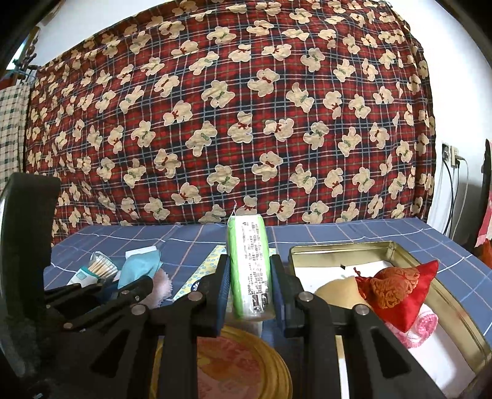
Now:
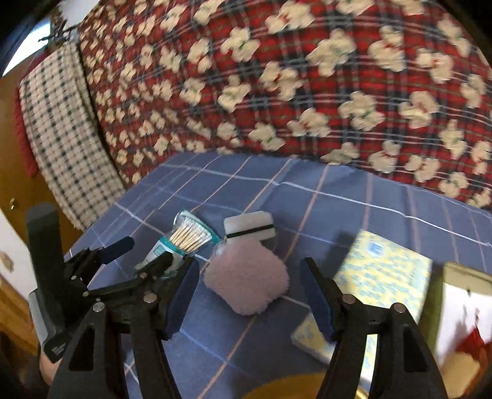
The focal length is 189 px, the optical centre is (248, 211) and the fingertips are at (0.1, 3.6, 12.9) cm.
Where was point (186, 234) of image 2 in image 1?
[99, 265]
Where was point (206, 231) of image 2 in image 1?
[113, 265]
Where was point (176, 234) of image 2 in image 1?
[93, 266]
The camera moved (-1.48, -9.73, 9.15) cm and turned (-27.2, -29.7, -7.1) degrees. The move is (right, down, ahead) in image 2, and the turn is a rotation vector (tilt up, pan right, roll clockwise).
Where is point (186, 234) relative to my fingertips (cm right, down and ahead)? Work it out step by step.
Same point in image 1: (99, 265)
Lens distortion: too large to triangulate
Depth by eye ≈ 22.8 cm
Right of the camera ≈ -7.8 cm
Down from the camera ≈ 2.9 cm
From the fingertips = (right, down, depth) − fingertips = (-7.8, 2.9, 22.8) − (0.1, 3.6, 12.9) = (-7.9, -0.7, 9.9) cm
Between the fingers? no
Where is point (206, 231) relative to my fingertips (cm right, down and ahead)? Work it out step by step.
Same point in image 1: (113, 265)
Lens distortion: too large to triangulate
Depth by eye ≈ 23.6 cm
Right of the camera = (x − centre x) × depth ÷ focal length = (206 − 248) × 23.6 ÷ 189 = -5.2 cm
Down from the camera = (y − centre y) × depth ÷ focal length = (231 − 211) × 23.6 ÷ 189 = 2.5 cm
From the fingertips = (right, down, depth) − fingertips = (-5.2, 2.5, 23.6) − (0.1, 3.6, 12.9) = (-5.3, -1.1, 10.7) cm
Between the fingers? no
